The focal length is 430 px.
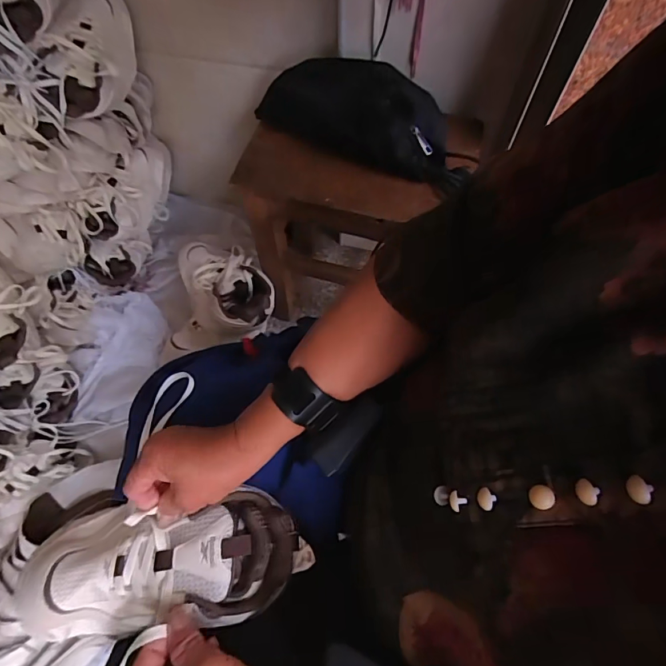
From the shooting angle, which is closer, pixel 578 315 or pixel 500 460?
pixel 578 315

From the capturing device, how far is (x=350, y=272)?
2.408 ft

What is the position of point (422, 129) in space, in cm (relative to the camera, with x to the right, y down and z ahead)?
(12.0, -27.1, 55.9)

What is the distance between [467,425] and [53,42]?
30.66 inches

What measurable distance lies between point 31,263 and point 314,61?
1.857 feet

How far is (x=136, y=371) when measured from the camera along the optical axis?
87.9 centimetres

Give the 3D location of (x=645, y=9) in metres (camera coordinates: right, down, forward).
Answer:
(0.363, -0.376, 0.476)

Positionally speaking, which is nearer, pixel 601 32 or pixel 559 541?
pixel 559 541

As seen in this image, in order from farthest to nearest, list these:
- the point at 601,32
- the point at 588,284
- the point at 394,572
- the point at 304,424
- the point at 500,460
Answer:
1. the point at 601,32
2. the point at 304,424
3. the point at 394,572
4. the point at 500,460
5. the point at 588,284

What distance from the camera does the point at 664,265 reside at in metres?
0.167

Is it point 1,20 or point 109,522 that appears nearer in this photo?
point 109,522

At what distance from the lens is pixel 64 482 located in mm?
762

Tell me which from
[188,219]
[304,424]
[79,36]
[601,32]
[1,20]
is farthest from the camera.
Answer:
[188,219]

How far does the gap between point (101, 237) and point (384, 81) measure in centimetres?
58.3

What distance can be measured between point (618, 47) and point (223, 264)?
0.649 m

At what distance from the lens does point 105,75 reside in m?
0.634

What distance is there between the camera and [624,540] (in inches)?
6.84

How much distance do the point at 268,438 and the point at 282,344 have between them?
0.176 metres

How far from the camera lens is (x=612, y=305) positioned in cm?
18.0

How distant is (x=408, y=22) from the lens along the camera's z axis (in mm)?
564

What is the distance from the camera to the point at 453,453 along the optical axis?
24.4 centimetres

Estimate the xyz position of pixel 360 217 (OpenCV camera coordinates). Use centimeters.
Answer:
(3.8, -15.9, 57.8)

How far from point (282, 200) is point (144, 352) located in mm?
479
